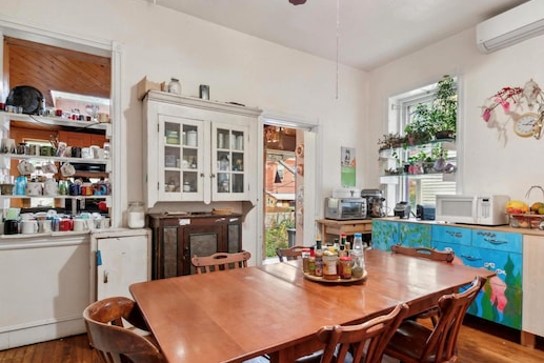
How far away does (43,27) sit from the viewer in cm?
273

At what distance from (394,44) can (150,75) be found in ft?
9.28

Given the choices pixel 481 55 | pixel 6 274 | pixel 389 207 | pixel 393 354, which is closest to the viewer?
pixel 393 354

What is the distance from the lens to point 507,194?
311cm

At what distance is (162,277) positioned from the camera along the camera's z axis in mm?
2800

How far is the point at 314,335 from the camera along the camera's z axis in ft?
3.64

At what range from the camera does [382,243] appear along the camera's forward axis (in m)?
3.75

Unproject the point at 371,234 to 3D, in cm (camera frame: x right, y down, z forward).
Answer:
(128, 67, 401)

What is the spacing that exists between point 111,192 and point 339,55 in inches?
125

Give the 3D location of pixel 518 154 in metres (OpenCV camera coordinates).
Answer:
(2.43, -0.27, 3.05)

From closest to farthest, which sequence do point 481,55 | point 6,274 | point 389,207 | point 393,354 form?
1. point 393,354
2. point 6,274
3. point 481,55
4. point 389,207

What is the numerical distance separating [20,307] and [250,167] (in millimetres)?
2252

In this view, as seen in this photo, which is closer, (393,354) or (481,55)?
(393,354)

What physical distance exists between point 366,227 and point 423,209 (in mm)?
744

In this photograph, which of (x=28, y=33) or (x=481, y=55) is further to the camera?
(x=481, y=55)

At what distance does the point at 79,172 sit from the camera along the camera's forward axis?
3774 millimetres

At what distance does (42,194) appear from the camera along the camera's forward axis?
274cm

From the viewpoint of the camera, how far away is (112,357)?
1.07 meters

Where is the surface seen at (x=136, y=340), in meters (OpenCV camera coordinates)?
(-0.41, 0.49, 0.99)

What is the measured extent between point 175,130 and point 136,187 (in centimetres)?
66

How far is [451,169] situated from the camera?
3586mm

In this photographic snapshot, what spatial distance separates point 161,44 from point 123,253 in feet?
6.66

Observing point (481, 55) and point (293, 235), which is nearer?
point (481, 55)
